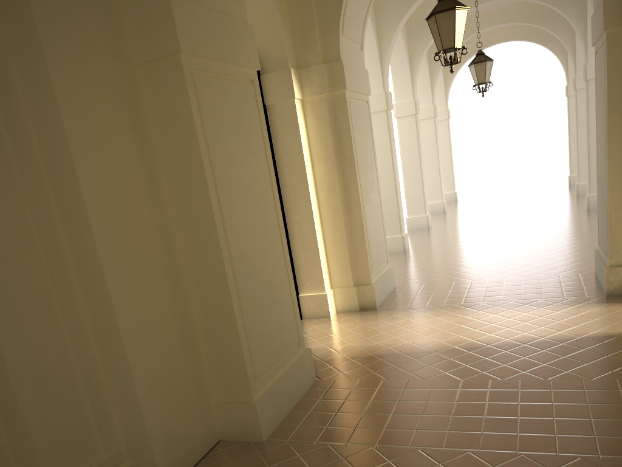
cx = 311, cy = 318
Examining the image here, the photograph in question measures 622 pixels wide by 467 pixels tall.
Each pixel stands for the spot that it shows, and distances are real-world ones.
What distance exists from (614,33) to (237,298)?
6094mm

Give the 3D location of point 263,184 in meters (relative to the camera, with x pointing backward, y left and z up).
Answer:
(-5.62, 0.50, 1.41)

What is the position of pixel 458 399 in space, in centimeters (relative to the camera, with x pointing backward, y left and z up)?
(-547, -152, -83)

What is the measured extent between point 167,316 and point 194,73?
2118 millimetres

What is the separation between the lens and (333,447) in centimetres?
494

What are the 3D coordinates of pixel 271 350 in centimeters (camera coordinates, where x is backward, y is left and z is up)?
(-562, 41, -34)

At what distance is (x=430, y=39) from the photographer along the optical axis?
15.8 meters

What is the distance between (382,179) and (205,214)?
9735 mm

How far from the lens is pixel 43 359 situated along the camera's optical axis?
3.95 metres

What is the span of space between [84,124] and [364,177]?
5.78m

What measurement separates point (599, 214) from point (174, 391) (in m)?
7.41

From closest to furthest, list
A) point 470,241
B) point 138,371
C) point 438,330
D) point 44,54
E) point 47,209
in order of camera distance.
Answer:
point 44,54
point 47,209
point 138,371
point 438,330
point 470,241

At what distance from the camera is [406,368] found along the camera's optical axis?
6.47 metres

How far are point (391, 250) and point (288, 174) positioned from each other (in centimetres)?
606

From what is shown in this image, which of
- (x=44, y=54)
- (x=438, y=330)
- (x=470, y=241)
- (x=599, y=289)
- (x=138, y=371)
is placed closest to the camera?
(x=44, y=54)

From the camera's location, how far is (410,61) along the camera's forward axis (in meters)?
16.1

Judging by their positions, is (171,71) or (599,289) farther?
(599,289)

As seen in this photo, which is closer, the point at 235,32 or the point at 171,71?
the point at 171,71

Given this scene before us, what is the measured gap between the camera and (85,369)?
4.26 metres

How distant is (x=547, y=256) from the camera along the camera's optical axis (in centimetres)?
1085

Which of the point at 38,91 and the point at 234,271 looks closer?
the point at 38,91

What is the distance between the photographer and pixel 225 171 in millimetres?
4931

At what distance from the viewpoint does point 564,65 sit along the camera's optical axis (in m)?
21.2
